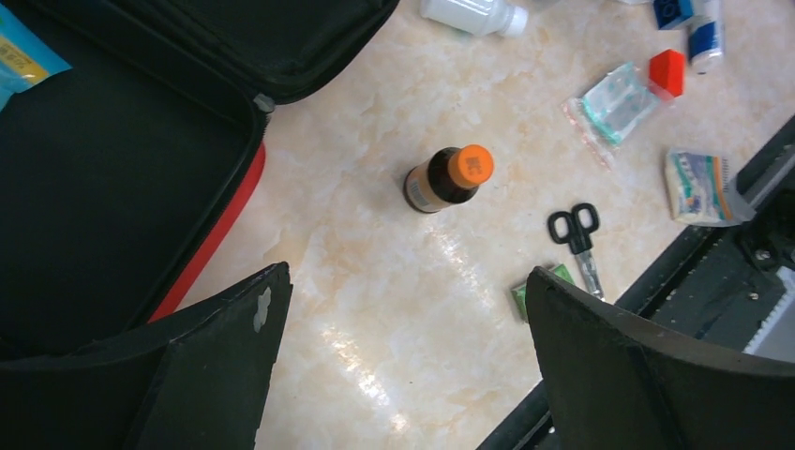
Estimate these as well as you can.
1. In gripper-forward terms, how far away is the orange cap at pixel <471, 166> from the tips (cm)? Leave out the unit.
13
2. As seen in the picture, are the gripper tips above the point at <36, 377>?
yes
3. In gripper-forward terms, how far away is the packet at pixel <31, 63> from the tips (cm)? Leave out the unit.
18
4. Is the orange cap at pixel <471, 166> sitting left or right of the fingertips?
right
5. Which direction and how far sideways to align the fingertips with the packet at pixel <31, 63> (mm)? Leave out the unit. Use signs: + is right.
-254
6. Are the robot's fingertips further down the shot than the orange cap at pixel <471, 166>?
yes
